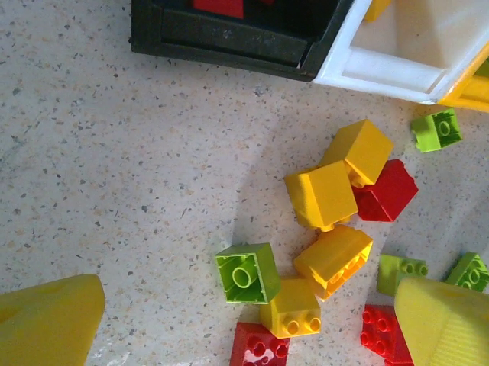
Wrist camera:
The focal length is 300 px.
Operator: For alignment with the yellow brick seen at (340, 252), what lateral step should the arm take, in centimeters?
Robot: right 6.2 centimeters
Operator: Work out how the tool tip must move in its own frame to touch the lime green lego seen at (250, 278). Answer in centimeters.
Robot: right 0.1 centimeters, down 6.0 centimeters and forward 6.5 centimeters
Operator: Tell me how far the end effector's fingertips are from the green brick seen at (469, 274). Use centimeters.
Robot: 27.7 centimeters
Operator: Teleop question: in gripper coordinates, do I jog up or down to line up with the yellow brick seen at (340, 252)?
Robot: down
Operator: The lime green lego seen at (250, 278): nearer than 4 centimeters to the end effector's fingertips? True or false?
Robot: false
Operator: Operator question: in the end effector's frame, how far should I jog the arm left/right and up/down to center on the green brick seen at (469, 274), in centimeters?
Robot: right 20.3 centimeters and down 12.6 centimeters
